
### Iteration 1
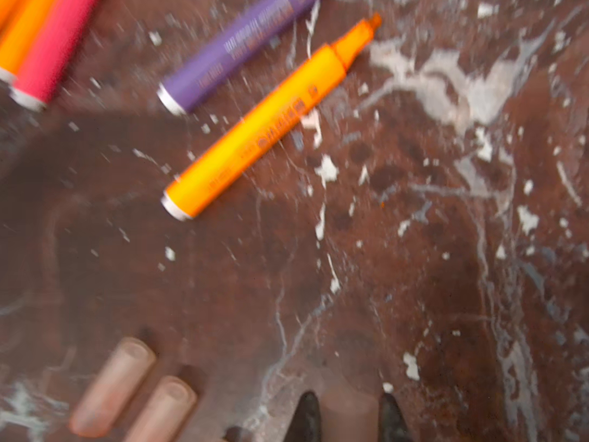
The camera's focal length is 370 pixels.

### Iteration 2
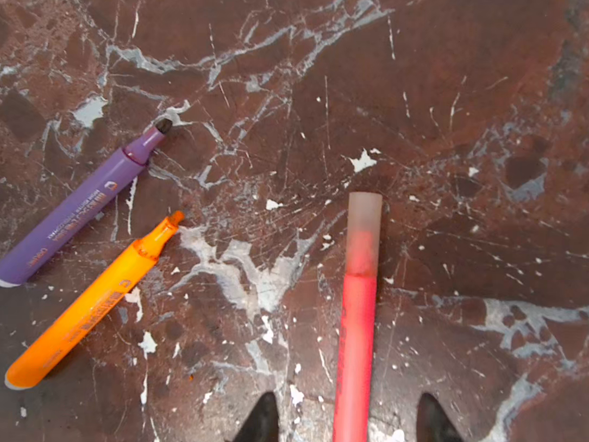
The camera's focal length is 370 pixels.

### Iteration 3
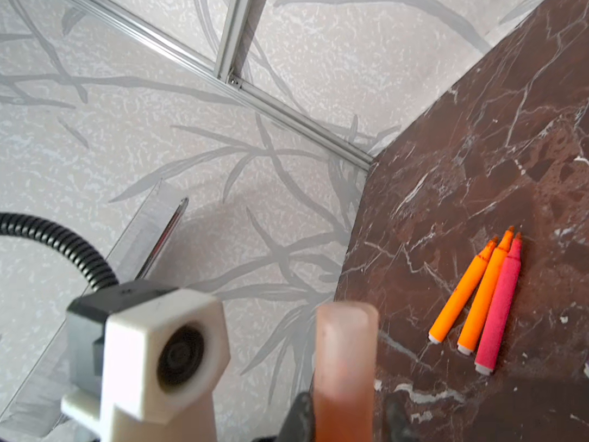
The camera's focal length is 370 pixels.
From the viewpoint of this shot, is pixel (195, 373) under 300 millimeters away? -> yes
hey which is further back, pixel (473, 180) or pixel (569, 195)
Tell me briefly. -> Pixel (473, 180).
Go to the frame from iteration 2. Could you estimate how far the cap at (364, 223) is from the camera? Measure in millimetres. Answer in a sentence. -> The depth is 164 millimeters.
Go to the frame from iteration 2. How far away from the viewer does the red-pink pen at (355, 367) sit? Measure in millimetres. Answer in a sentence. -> The red-pink pen at (355, 367) sits about 163 millimeters away.
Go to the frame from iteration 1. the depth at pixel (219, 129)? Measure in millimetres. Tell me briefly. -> Roughly 186 millimeters.
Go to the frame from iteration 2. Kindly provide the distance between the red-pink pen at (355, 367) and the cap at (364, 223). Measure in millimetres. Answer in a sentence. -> They're about 59 millimeters apart.
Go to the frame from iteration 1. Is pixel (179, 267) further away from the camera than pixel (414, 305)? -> yes
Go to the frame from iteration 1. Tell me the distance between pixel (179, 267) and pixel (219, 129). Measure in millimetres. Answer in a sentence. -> That's roughly 65 millimeters.
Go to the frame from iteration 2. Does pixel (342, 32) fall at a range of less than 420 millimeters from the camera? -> yes
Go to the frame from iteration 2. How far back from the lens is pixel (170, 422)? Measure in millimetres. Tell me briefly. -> Around 202 millimeters.
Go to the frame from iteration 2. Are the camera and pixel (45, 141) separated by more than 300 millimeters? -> no
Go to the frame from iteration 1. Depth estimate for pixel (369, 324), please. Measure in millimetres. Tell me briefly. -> Maybe 144 millimeters.
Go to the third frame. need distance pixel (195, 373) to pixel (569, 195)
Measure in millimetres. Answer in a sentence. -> I'd say 327 millimeters.
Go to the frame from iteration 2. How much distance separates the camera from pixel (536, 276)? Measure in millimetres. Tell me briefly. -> Maybe 152 millimeters.
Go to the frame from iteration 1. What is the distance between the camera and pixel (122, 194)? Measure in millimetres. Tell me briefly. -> 200 millimeters, roughly.
